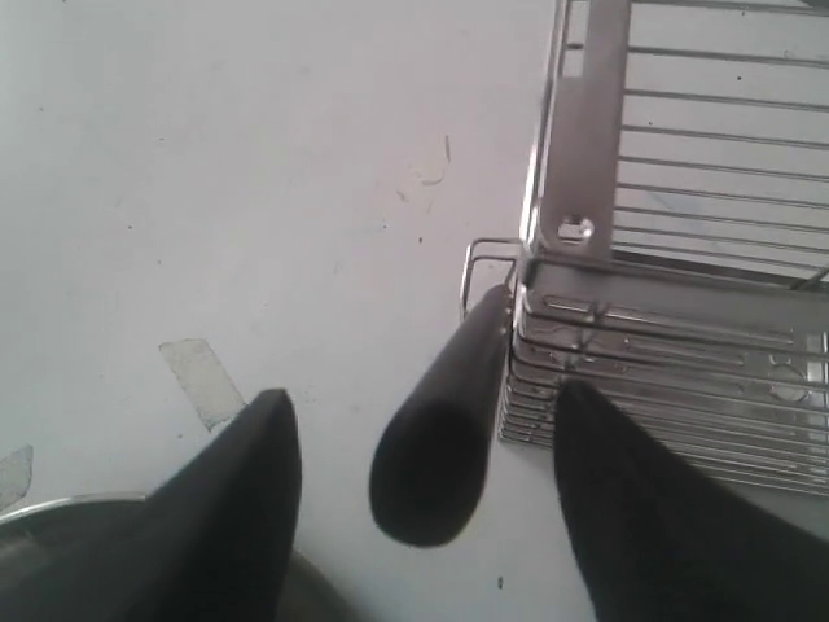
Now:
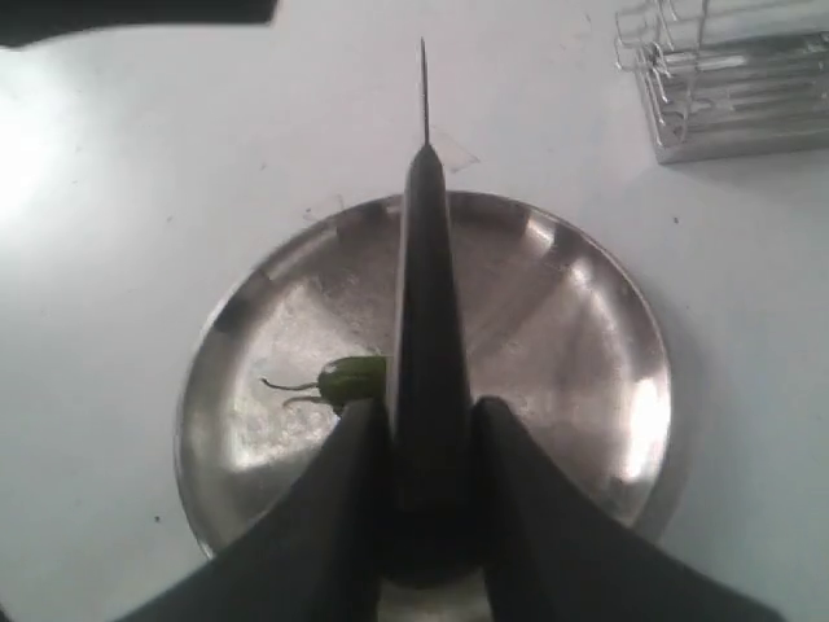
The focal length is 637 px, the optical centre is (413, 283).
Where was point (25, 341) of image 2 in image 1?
out of view
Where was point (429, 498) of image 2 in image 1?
moved
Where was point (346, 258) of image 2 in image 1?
out of view
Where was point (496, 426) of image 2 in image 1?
on the gripper
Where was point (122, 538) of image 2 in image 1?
out of view
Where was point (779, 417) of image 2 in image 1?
out of view
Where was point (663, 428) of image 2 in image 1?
out of view
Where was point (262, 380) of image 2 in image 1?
out of view
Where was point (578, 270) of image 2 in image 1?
out of view
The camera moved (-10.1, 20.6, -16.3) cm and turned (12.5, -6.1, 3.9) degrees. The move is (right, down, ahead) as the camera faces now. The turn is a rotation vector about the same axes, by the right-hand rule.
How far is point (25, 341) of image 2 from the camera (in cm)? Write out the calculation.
Same point in image 1: out of view, so can't triangulate
Depth ≈ 41.8 cm
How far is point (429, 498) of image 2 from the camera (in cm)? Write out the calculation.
Same point in image 1: it moved, so can't triangulate
Depth ≈ 10.1 cm
